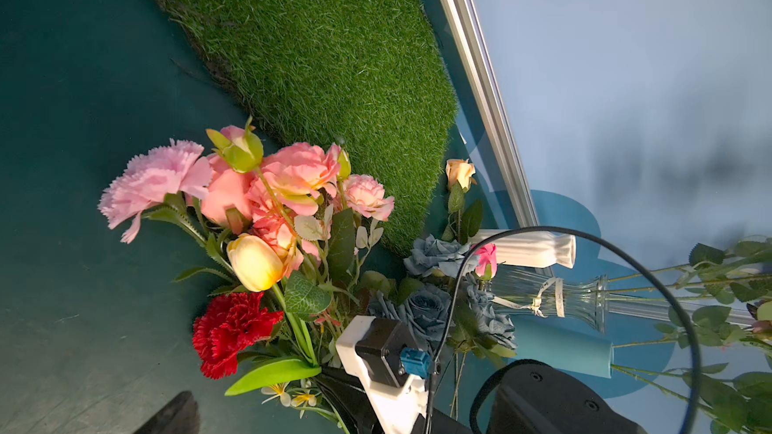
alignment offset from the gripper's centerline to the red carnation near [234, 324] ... 3 in to the left, 3 in down
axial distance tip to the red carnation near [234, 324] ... 4 in
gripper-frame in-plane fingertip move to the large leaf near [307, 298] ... 1 in to the left, 2 in down
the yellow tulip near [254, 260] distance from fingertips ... 4 in
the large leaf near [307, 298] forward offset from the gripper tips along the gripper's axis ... 4 in
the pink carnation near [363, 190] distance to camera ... 11 in
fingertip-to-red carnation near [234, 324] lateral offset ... 3 in to the left
